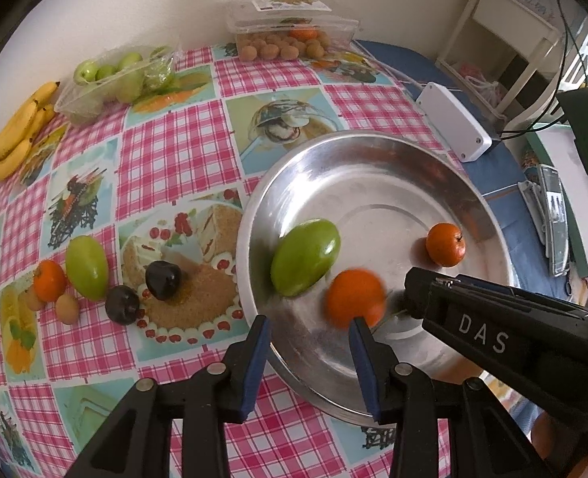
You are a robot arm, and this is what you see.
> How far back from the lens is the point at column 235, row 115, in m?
The camera is 0.234 meters from the point at column 235, row 115.
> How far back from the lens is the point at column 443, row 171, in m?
The camera is 0.199 meters from the point at column 443, row 171.
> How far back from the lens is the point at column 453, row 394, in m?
The camera is 0.056 meters from the point at column 453, row 394.
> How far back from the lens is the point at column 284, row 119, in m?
The camera is 0.237 meters from the point at column 284, row 119.
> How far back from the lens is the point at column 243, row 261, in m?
The camera is 0.144 meters from the point at column 243, row 261.
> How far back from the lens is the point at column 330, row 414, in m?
The camera is 0.113 meters from the point at column 330, row 414.
